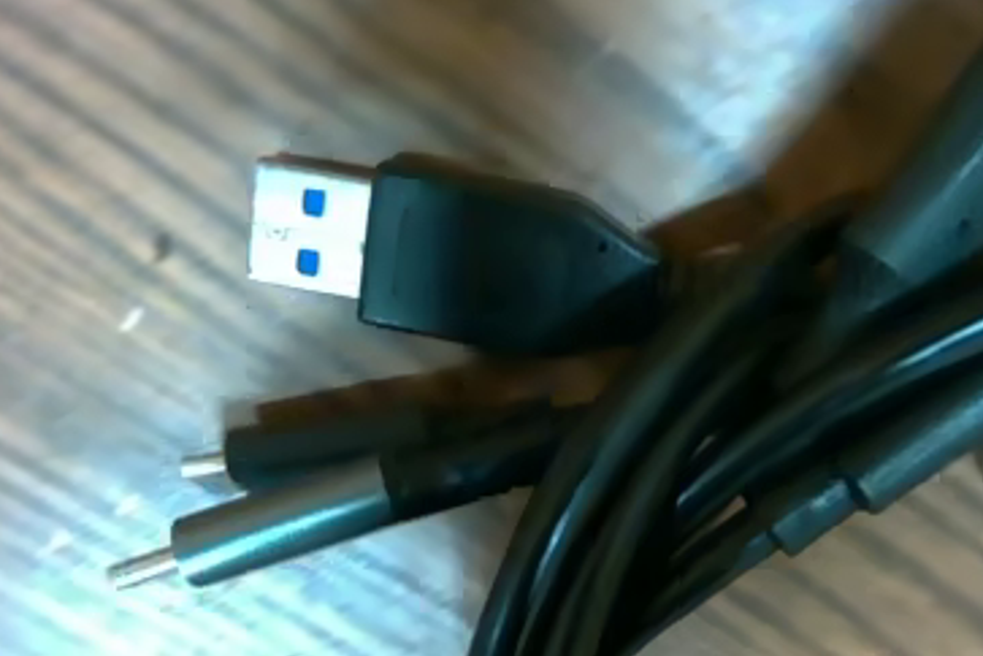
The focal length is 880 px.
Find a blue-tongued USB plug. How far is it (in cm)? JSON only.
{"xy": [415, 245], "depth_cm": 9.0}
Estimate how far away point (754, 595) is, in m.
0.109
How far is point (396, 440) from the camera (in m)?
0.097
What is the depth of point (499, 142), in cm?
9.1
